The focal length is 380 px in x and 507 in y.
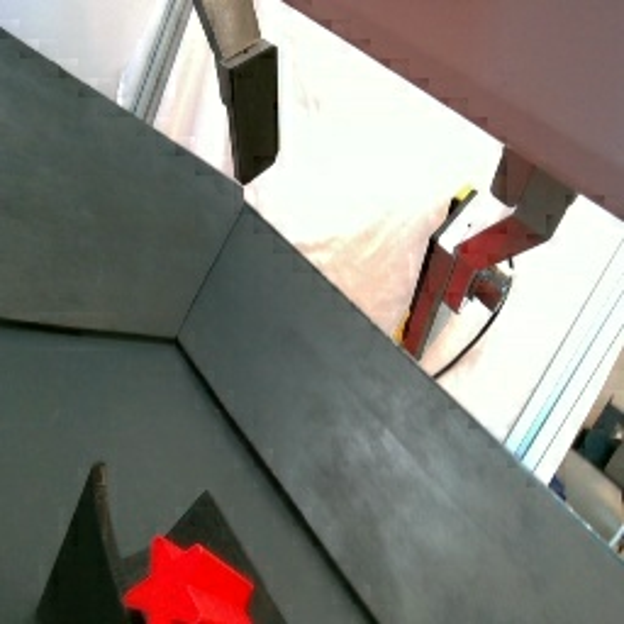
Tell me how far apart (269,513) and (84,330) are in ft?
0.77

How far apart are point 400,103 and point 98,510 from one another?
58.2cm

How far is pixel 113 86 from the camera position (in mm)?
914

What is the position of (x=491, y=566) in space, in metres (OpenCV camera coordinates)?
(0.175, 0.177, 0.354)

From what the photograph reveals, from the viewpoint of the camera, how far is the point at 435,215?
550mm

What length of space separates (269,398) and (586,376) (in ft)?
1.22

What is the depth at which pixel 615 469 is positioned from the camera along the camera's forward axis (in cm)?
272.1

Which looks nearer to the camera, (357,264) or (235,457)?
(235,457)

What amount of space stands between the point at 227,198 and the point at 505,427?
0.46 m

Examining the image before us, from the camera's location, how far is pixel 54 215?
1.221 feet

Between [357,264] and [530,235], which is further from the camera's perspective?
[357,264]

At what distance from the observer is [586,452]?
2.85m

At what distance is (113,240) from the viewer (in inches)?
16.62

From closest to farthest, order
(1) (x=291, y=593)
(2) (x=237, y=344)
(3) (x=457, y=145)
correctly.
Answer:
(1) (x=291, y=593)
(2) (x=237, y=344)
(3) (x=457, y=145)

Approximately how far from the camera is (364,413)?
1.422 ft

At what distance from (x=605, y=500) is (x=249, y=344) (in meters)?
2.52

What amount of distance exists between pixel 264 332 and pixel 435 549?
10.42 inches

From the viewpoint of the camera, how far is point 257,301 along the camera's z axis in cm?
51.5

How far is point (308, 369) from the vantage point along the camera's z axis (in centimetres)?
46.2

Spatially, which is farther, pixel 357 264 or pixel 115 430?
pixel 357 264

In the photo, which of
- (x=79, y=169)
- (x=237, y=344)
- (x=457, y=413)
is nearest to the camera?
(x=79, y=169)

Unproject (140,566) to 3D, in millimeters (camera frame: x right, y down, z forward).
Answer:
(-105, 121, 243)

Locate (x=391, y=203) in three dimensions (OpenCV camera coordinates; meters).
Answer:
(0.132, -0.127, 0.580)
